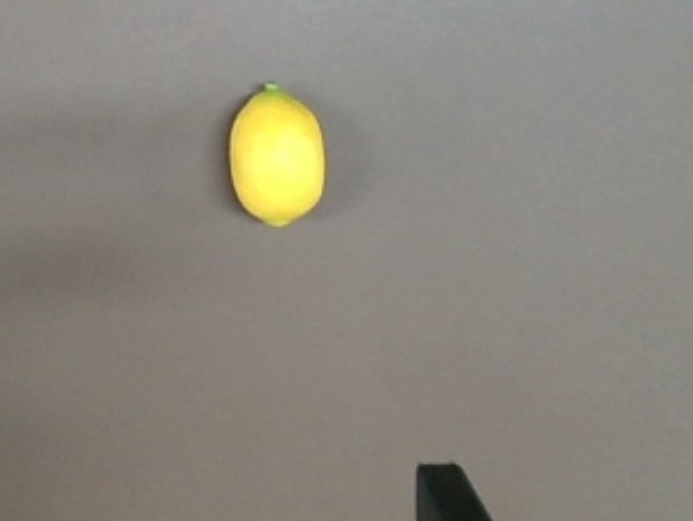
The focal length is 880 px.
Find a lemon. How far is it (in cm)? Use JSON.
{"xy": [275, 143], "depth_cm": 54.6}
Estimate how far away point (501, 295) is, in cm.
62.4
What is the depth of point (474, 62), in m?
0.595
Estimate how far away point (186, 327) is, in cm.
62.9
